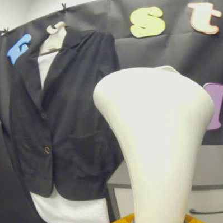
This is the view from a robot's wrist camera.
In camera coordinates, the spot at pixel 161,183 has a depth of 0.10 metres.
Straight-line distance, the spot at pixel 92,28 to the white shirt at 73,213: 1.04 metres.
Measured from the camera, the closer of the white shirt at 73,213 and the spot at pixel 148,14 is the white shirt at 73,213.
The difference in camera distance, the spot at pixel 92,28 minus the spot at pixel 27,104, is 0.39 metres.
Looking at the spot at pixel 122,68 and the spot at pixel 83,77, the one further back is the spot at pixel 122,68.
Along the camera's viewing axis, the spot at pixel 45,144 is 0.53 metres out.
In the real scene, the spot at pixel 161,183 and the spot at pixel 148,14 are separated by 1.05 metres, point to point.
